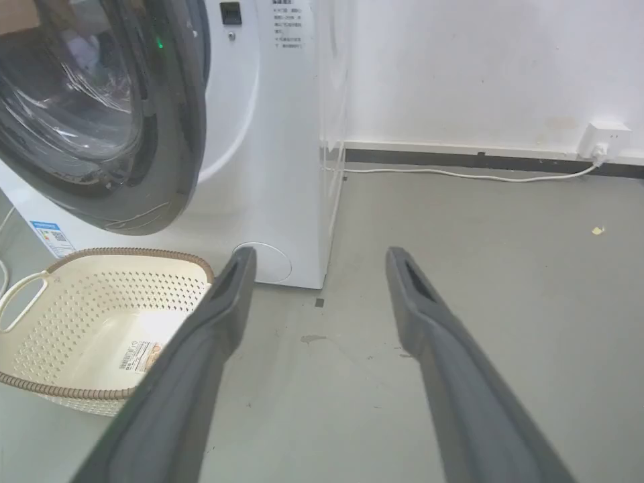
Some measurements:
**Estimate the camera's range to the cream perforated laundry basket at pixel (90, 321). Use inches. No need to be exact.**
Close to 23 inches.

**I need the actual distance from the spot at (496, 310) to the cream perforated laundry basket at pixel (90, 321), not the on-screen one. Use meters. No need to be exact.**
Around 0.77 meters.

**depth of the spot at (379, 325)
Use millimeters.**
About 614 millimeters from the camera.

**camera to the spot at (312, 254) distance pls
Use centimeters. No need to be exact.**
Estimated at 57 centimeters.

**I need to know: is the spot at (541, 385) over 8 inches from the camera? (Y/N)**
Y

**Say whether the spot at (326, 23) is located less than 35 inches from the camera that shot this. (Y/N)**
Y

